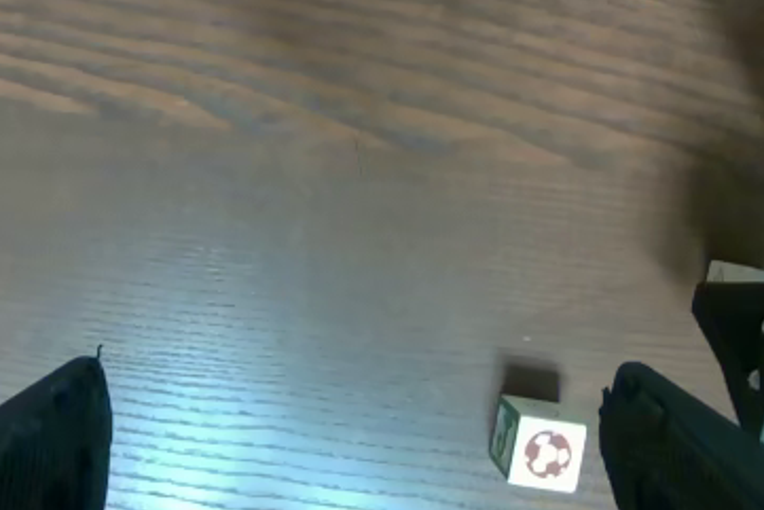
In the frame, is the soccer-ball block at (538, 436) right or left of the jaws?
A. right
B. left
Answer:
A. right
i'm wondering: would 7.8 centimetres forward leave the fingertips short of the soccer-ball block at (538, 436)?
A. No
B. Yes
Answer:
B. Yes
